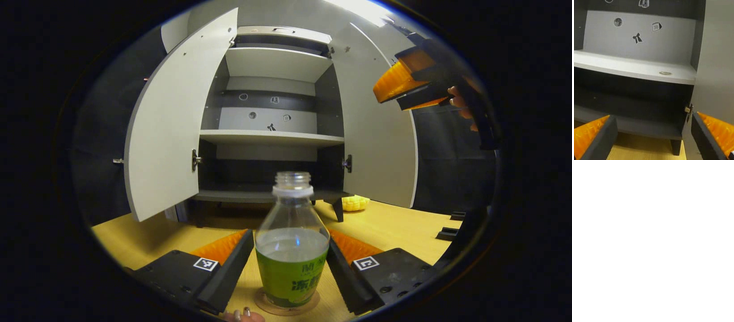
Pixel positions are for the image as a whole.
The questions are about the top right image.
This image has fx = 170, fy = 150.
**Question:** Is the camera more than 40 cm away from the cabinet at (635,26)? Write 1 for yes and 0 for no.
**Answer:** 1

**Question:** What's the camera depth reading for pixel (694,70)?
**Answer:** 55.9 cm

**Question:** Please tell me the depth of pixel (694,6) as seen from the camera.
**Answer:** 58.3 cm

